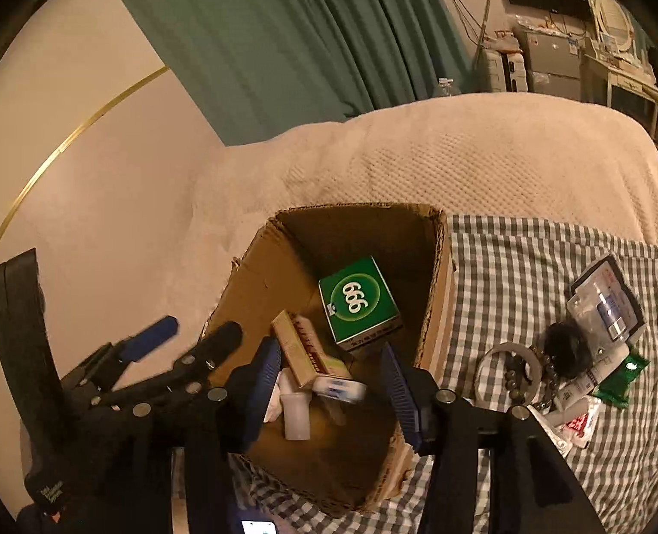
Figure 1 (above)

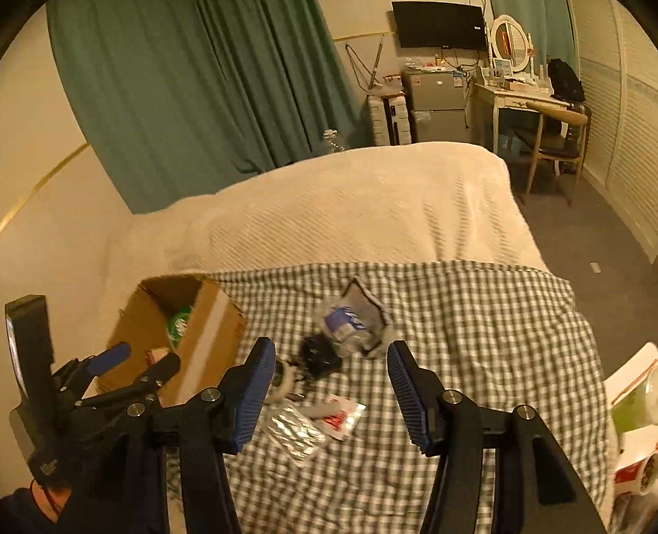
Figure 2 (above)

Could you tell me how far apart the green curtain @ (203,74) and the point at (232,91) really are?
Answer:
approx. 42.6 centimeters
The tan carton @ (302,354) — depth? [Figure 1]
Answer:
approx. 30.4 centimeters
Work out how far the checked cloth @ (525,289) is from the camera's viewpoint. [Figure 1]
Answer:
approx. 27.7 centimeters
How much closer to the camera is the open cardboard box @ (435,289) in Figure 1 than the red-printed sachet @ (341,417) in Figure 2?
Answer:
15.6 centimeters
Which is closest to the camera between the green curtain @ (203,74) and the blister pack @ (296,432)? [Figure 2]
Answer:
the blister pack
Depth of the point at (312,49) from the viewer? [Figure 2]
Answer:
approx. 161.1 centimeters
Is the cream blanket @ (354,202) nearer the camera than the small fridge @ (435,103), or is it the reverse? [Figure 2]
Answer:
the cream blanket
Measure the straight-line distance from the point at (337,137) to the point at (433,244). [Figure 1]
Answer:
approx. 44.5 centimeters
